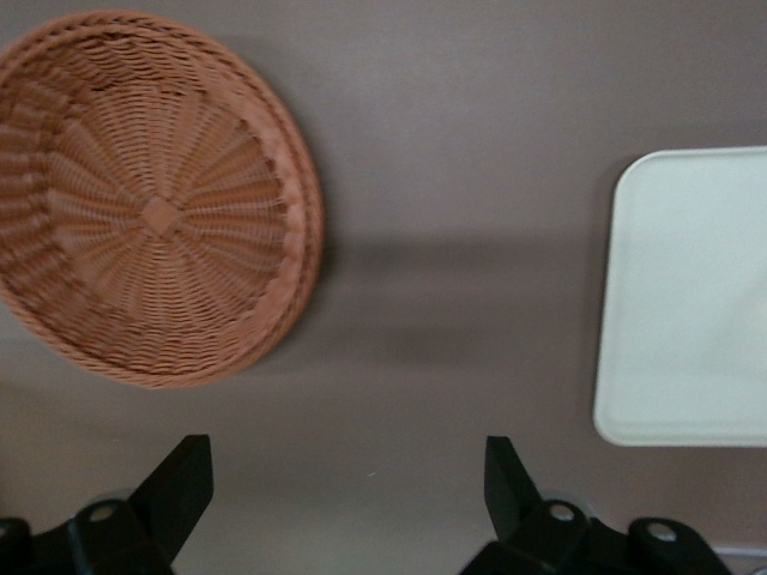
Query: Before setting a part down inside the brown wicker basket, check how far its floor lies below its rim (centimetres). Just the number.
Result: 4
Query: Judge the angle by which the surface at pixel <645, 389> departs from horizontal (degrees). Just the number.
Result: 0
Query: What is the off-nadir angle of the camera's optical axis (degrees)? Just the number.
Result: 16
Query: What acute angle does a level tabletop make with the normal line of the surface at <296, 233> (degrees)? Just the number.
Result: 37
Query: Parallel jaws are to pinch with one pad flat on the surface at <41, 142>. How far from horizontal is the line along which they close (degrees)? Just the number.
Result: 44
